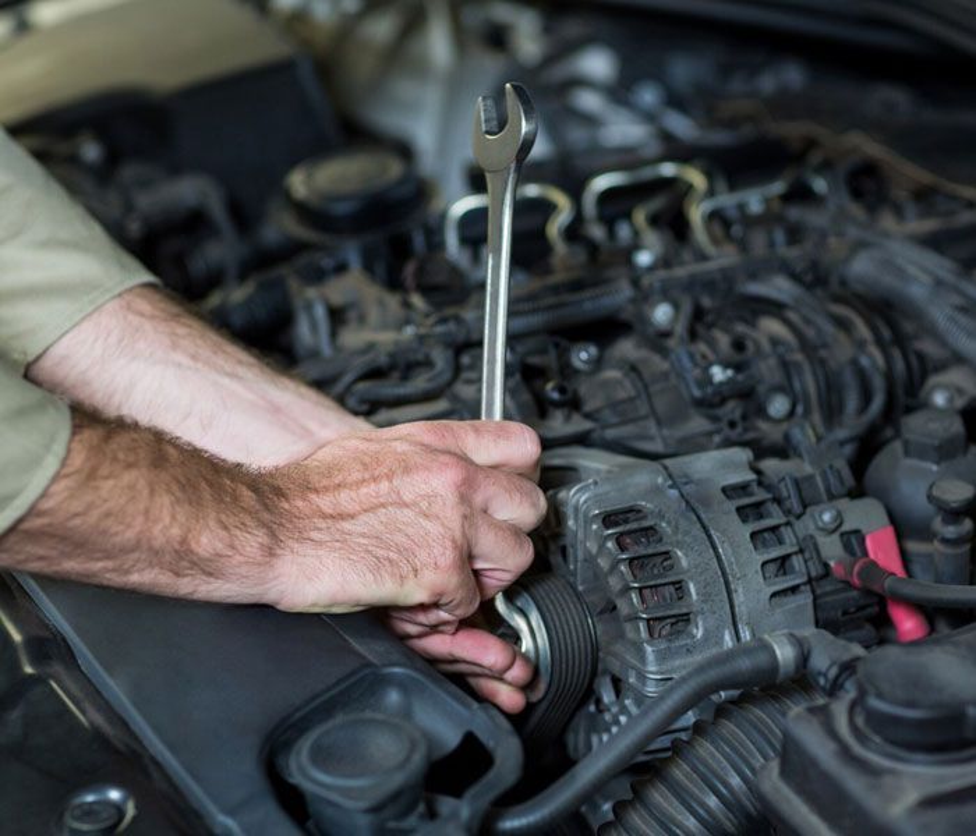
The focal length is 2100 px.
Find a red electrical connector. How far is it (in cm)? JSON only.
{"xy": [876, 580], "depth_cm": 96.0}
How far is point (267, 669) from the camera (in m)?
0.876
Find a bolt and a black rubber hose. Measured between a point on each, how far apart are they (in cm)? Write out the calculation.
Bolt: pixel (96, 811), depth ≈ 82.6 cm
Black rubber hose: pixel (651, 726), depth ≈ 84.0 cm
Gap in the image plane ≈ 22.2 cm
Depth gap = 84.0 − 82.6 = 1.4 cm
Distance = √(gap in the image plane² + depth gap²) = √(22.2² + 1.4²) = 22.2 cm
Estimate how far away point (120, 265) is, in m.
1.114
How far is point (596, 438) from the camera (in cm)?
107.0
